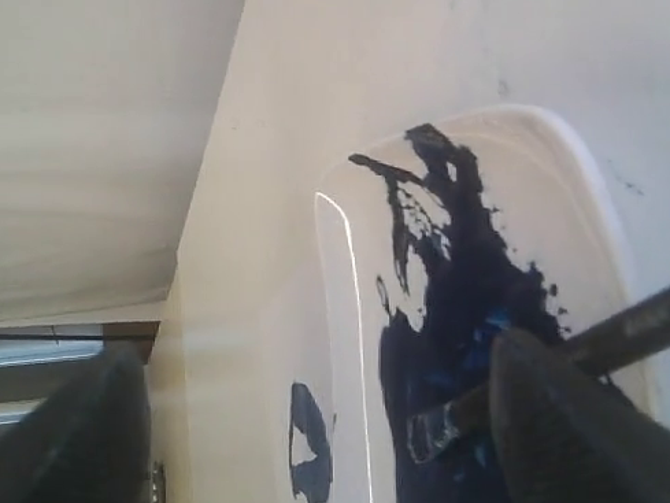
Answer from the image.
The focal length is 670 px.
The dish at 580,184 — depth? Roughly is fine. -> About 0.20 metres.
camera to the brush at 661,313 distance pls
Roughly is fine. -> About 0.14 metres.
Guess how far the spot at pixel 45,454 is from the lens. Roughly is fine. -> About 0.08 metres.
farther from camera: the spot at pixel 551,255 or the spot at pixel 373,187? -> The spot at pixel 373,187.
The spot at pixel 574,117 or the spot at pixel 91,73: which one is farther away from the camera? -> The spot at pixel 91,73.
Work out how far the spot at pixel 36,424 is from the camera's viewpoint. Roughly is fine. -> About 0.09 metres.
